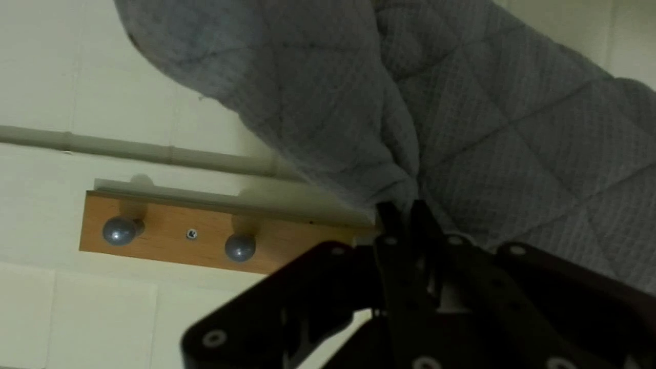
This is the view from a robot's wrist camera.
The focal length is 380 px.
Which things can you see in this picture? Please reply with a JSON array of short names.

["grey quilted fabric item", "wooden rail with grey knobs", "screw", "pale tiled wall", "black gripper"]

Tell me by how much the point at x=446, y=121 is farther from the camera than the point at x=339, y=119. Answer in inches. Number only.

1.3

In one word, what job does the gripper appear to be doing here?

Hanging

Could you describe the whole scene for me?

A black gripper is holding a grey quilted piece of fabric that looks like an oven mitt. Beside it, a wooden strip with rounded grey pegs is fixed to a pale tiled wall. The lighting is rather dim and slightly yellowish.

What's the z-distance of the point at x=362, y=84 from the camera? Answer in inches. Number only.

6.1

What depth does the camera see the wooden peg rail at x=205, y=244 at? Answer in inches. Number only.

10.5

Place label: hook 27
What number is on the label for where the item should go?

Hook 27

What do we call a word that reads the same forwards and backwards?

It is called a palindrome.

Is it the grey quilted oven mitten at x=451, y=117 or the point at x=371, y=103 that's farther from the camera?

grey quilted oven mitten at x=451, y=117

